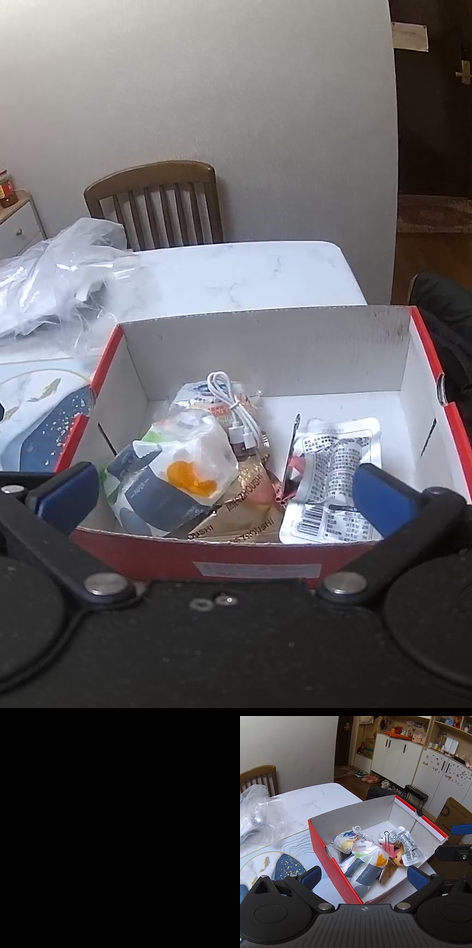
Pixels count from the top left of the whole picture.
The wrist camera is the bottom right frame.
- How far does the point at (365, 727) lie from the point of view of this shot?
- 226.9 cm.
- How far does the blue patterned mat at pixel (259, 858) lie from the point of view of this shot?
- 30.7 cm.
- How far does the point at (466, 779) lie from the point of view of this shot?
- 111.7 cm.
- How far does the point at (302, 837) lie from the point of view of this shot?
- 38.2 cm.
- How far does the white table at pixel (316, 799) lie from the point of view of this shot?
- 53.0 cm.
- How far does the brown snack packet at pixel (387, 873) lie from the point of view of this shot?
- 30.6 cm.
